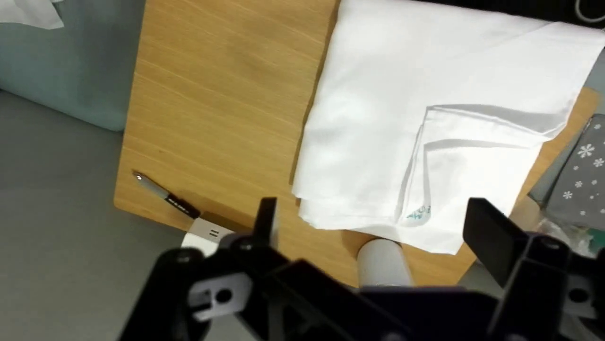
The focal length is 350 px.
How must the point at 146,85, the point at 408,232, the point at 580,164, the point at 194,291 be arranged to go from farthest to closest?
the point at 580,164
the point at 408,232
the point at 146,85
the point at 194,291

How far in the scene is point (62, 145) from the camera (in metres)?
0.756

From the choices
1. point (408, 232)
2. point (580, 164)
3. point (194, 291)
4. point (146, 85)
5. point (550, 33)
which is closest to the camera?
point (194, 291)

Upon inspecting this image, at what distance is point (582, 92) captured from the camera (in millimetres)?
503

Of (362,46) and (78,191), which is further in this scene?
(78,191)

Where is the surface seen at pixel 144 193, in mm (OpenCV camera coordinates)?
(-285, 39, 618)

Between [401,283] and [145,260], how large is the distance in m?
0.419

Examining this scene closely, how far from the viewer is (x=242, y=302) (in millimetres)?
117

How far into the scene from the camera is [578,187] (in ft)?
2.701

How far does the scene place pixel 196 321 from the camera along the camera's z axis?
10.6 cm

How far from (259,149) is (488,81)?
35.2 cm

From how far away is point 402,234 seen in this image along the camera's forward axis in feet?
1.988

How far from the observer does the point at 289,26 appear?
0.483 metres

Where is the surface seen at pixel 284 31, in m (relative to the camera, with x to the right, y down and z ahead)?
(-0.028, -0.195, 0.486)

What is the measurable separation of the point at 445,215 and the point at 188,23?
0.489m

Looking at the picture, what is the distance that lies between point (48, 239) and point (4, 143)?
288 mm

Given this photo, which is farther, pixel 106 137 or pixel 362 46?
pixel 106 137

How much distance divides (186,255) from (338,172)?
18.36 inches

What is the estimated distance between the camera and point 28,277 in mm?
493

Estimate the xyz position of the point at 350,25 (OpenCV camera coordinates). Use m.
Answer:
(0.062, -0.194, 0.463)

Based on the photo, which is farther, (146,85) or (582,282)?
(146,85)

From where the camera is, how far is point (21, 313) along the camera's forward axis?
45.2 cm

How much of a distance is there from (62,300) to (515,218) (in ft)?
3.059
